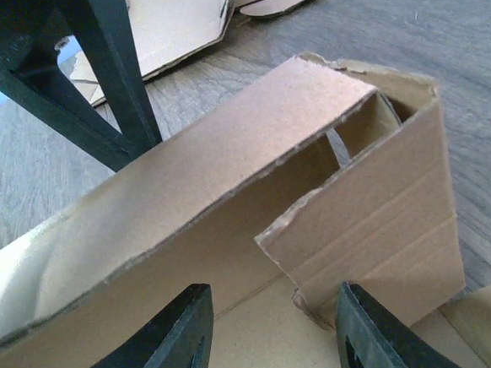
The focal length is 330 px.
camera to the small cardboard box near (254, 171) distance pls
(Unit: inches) 3 inches
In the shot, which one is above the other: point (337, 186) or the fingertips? point (337, 186)
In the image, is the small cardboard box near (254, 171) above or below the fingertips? above
